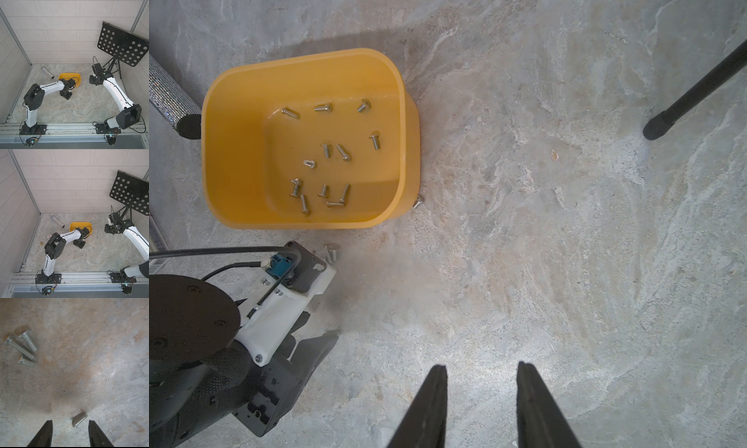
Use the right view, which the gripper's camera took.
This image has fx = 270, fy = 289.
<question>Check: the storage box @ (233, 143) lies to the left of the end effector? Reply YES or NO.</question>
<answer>YES.</answer>
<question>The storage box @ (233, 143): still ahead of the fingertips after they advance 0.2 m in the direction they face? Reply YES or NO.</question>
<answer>YES.</answer>
